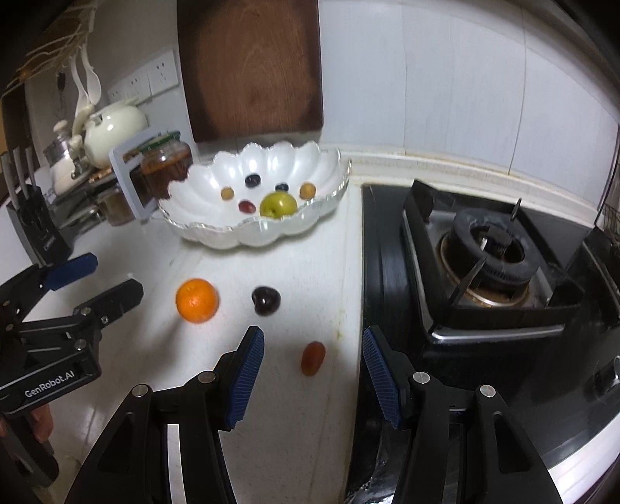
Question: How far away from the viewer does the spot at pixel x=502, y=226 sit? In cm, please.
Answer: About 22.8 cm from the camera.

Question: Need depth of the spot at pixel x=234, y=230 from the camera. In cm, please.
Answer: It's 23.0 cm away.

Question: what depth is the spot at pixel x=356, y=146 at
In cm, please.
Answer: About 41.3 cm from the camera.

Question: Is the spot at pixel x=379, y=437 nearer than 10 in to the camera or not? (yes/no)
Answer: yes

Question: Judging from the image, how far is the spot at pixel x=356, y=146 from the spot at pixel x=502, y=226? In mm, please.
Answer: approx 302 mm

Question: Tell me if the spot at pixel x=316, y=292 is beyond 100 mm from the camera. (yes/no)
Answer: yes

